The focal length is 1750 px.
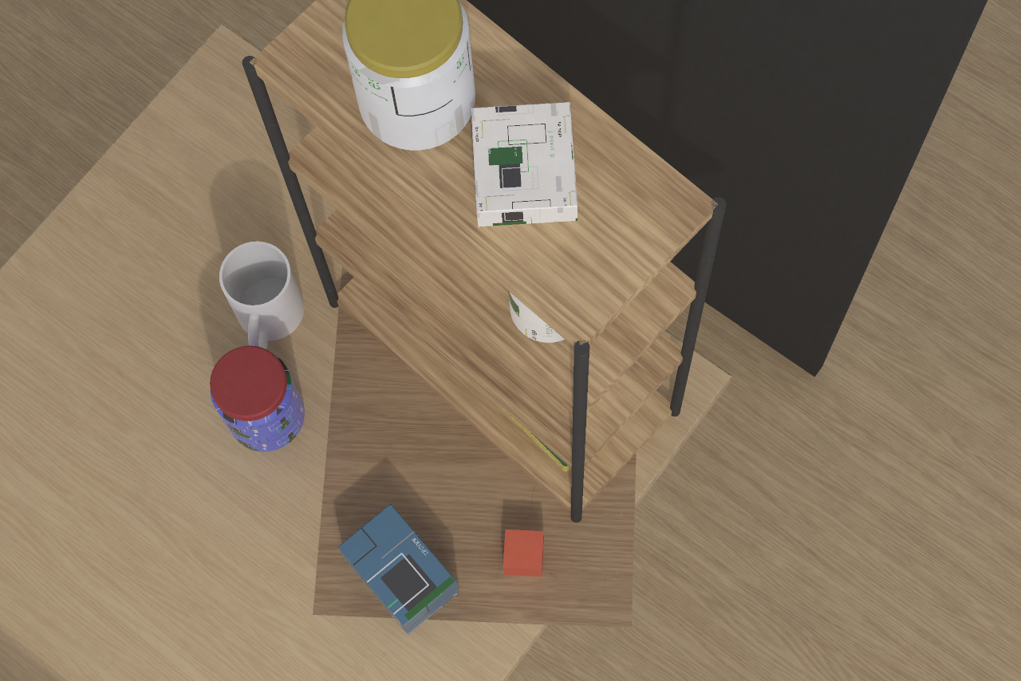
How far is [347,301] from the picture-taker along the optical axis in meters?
1.848

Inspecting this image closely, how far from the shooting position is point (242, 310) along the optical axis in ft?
5.813

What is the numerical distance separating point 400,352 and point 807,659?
103.1 cm

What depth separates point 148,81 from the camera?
291.0 centimetres

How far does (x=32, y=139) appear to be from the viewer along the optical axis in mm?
2881

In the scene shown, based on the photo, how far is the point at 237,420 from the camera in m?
1.717

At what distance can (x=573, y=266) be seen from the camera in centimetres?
129.2

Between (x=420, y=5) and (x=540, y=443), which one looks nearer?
(x=420, y=5)

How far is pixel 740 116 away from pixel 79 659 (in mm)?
1009

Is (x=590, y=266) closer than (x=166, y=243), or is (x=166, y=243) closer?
(x=590, y=266)

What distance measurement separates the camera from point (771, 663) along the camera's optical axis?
2570 millimetres

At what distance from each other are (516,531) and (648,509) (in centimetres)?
93.5

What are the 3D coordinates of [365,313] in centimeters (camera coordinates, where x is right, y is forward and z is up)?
(-15.2, 184.3, 2.8)

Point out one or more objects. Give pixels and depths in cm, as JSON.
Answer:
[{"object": "mug", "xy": [259, 285], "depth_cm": 186.9}, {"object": "jar", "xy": [257, 398], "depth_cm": 170.6}]

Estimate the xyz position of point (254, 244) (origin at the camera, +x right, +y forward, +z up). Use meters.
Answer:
(-0.261, 1.780, 0.098)

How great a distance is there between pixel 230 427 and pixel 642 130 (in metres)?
0.857

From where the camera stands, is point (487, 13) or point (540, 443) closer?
point (540, 443)

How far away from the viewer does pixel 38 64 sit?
2926 millimetres
